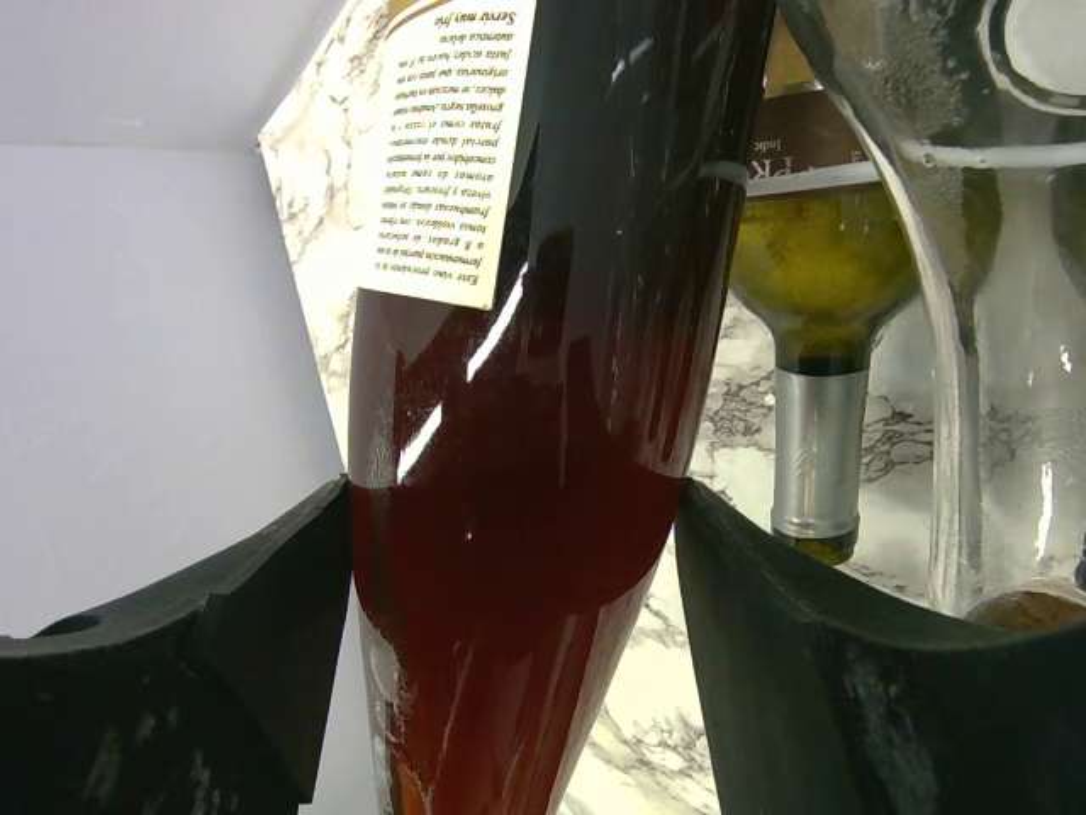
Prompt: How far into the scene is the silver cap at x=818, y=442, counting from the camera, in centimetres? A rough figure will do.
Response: I'd estimate 21 cm.

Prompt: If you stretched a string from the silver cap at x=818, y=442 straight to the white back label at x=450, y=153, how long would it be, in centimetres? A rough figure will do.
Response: 16 cm

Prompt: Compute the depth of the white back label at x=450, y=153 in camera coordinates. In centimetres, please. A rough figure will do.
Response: 10 cm.

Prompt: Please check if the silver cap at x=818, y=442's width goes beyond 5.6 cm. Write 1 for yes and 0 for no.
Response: 0

